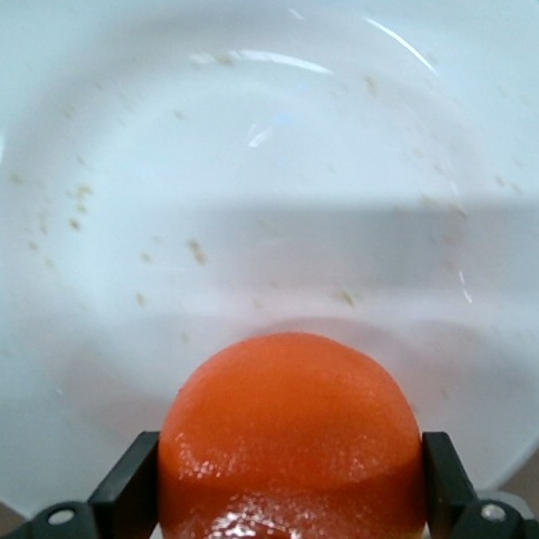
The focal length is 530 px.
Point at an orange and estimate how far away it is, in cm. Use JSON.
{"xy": [290, 470], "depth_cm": 12.5}
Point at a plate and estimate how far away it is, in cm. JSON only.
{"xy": [178, 138], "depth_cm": 16.9}
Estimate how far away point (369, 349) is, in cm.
19.0
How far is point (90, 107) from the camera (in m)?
0.163
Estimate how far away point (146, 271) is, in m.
0.185
